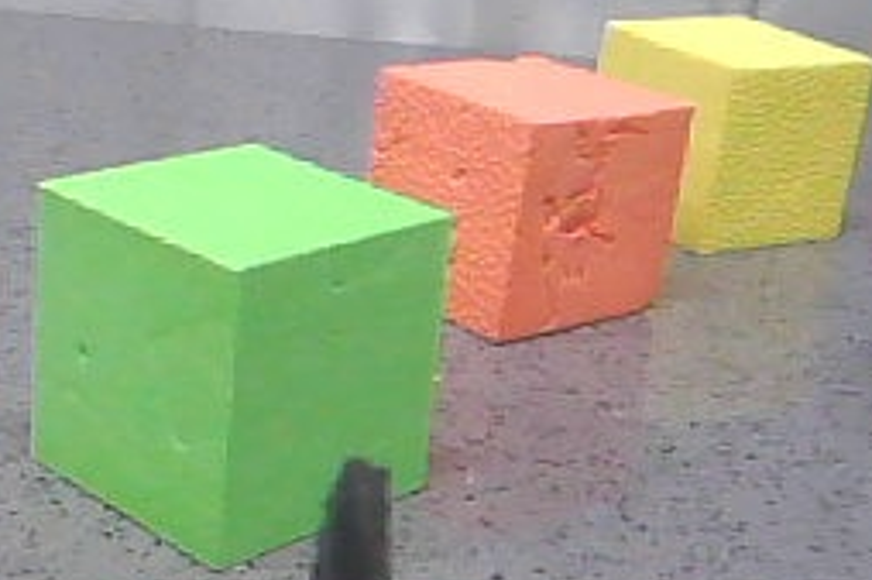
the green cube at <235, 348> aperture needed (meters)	0.083
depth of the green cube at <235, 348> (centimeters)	30.4
